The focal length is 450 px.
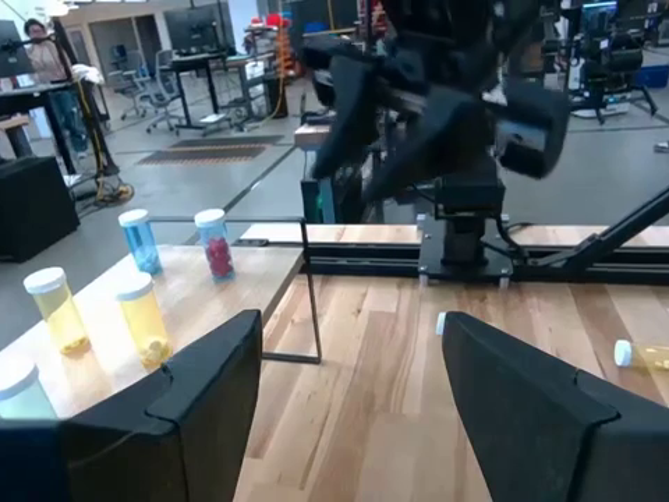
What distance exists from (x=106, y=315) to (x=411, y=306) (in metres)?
0.369

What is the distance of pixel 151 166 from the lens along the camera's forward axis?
4.401 metres

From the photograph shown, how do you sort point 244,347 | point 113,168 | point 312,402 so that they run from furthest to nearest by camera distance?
point 113,168
point 312,402
point 244,347

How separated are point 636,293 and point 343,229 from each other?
1.487 ft

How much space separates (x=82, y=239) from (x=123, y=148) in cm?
240.0

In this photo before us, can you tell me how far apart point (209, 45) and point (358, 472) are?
18.064 ft

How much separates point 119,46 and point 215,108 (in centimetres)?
120.8

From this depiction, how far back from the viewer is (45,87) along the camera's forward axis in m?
3.564

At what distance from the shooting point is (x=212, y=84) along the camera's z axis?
206.38 inches

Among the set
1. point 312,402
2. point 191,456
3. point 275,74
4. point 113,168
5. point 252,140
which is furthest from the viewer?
point 275,74

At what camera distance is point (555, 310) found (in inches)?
21.96

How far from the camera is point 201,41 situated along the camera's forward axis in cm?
501.9

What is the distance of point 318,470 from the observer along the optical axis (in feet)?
1.272

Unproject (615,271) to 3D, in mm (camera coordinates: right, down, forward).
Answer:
(362, 26, 589)

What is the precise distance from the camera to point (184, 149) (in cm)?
482.3

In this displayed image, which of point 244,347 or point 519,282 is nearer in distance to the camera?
point 244,347

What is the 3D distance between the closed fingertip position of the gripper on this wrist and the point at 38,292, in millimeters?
291

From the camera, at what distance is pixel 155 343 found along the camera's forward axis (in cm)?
31.0

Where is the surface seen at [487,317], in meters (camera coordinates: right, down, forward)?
(0.187, 0.082, 0.560)

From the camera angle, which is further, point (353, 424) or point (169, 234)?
point (169, 234)

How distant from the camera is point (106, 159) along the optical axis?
3.980 m

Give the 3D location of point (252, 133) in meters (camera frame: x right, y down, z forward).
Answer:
(-0.924, -1.331, 5.088)

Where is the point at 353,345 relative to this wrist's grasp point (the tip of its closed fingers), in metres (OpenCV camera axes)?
(0.015, 0.092, 0.427)

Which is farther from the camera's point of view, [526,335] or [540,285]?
[540,285]

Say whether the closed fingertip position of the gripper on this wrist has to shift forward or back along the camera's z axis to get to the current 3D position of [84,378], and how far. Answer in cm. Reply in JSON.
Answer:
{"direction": "forward", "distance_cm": 19.3}

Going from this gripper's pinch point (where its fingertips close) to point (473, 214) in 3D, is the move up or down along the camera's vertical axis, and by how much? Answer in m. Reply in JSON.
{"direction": "up", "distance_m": 0.069}

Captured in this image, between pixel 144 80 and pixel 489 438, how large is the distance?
5907 mm
